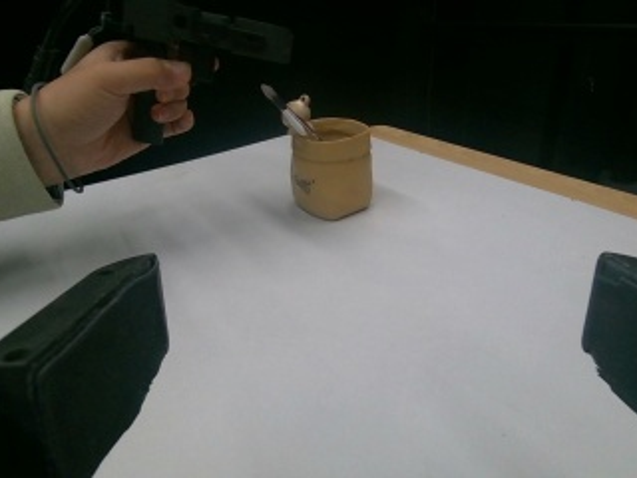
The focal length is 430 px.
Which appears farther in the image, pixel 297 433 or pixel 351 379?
pixel 351 379

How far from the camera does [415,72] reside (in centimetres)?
140.9

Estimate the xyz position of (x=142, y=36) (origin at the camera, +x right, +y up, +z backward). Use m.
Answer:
(-0.123, 0.142, -0.306)

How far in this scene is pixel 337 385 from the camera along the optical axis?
23.9cm

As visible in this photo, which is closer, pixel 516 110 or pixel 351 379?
pixel 351 379

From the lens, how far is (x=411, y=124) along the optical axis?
1499 millimetres

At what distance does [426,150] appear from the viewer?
2.016ft

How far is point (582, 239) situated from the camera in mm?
348

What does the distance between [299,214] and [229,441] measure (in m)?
0.248

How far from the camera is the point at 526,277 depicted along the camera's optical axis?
311 millimetres

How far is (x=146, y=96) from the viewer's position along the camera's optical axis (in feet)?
1.131

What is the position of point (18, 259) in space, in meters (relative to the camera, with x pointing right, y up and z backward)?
(-0.260, -0.018, -0.382)

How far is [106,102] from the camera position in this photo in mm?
314

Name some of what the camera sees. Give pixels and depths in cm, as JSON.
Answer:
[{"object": "spoon handle", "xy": [281, 108], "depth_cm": 39.0}]

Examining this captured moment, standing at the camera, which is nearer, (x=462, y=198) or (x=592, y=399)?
(x=592, y=399)

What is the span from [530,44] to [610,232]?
1196 millimetres

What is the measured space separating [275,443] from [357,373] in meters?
0.060

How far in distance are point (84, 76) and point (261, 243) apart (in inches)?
7.10
